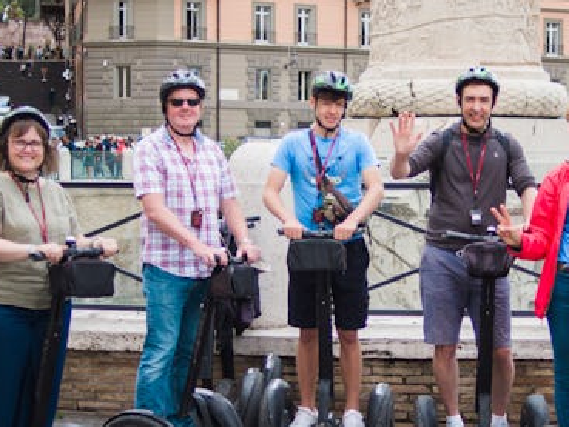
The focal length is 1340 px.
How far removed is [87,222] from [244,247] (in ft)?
28.9

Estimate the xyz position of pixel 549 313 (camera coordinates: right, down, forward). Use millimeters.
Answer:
(1160, 439, 5798)

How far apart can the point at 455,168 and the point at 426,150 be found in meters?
0.17

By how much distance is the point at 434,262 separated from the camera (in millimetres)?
6231

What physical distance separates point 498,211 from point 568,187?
0.42 meters

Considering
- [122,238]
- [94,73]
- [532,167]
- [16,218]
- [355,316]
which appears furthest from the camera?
[94,73]

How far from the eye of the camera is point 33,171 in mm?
5594

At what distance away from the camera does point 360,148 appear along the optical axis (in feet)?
22.1

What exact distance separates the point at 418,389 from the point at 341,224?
1.72m

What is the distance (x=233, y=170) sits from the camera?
805cm

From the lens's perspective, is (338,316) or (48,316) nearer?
(48,316)

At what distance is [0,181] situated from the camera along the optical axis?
5547 mm

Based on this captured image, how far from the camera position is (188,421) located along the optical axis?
250 inches

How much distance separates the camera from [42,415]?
17.9 feet

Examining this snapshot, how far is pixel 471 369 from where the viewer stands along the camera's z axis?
297 inches

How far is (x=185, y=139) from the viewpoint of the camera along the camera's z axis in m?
6.43

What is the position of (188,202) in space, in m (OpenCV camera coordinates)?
(-0.45, -0.05, 6.39)

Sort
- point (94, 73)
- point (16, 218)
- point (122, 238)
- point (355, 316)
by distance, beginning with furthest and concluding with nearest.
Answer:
point (94, 73) → point (122, 238) → point (355, 316) → point (16, 218)

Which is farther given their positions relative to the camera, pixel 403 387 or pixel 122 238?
pixel 122 238

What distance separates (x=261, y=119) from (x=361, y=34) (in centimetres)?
645

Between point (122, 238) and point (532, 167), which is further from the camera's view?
point (122, 238)

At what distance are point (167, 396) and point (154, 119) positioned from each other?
5475 centimetres

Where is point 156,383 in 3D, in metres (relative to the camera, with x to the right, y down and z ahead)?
(-0.60, 0.79, 6.31)
